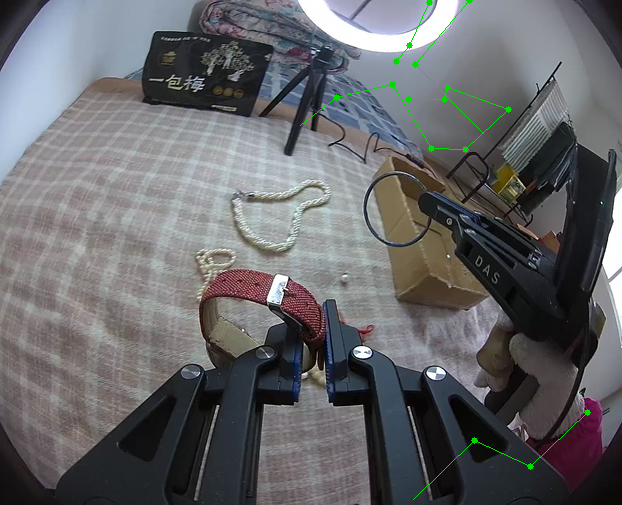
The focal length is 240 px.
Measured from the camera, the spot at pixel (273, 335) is 9.3 cm away.
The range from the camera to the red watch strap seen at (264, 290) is 8.6 cm.
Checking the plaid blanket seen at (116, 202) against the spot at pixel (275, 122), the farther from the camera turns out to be the spot at pixel (275, 122).
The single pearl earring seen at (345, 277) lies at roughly 26.8 cm from the camera.
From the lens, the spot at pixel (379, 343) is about 23.9 cm away.
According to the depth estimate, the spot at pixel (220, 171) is 28.9 cm from the camera.
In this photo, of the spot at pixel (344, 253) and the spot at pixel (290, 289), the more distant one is the spot at pixel (344, 253).
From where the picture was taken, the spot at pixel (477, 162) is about 170.2 cm away.
